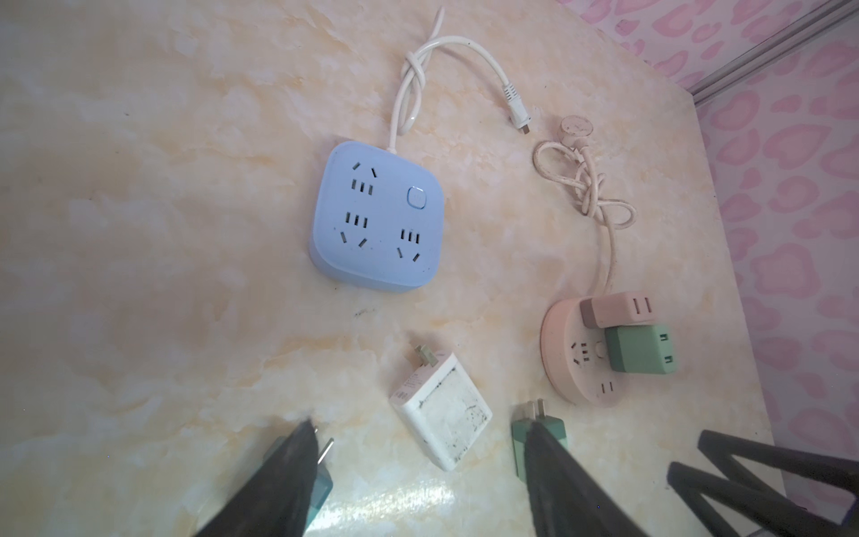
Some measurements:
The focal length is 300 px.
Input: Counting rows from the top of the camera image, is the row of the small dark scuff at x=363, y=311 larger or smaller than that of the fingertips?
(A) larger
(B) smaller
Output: B
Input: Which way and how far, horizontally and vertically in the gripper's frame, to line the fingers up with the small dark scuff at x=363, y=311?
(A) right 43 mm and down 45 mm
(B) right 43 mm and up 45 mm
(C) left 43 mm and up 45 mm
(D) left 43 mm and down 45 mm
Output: D
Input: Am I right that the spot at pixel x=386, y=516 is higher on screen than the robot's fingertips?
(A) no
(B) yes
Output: A
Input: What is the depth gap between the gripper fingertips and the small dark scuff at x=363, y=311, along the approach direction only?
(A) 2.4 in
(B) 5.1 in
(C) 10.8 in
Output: B
